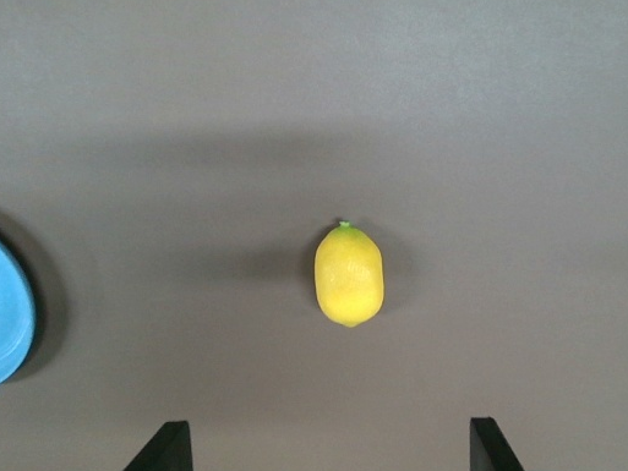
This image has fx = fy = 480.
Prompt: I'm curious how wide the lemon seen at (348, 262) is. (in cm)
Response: about 5.8 cm

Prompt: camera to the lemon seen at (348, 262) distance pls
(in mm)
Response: about 389 mm

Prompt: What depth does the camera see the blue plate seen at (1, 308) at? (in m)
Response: about 0.448 m

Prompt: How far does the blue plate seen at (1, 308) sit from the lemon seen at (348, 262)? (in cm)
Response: about 34.1 cm

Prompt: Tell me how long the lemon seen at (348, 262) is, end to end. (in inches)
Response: about 3.6 in

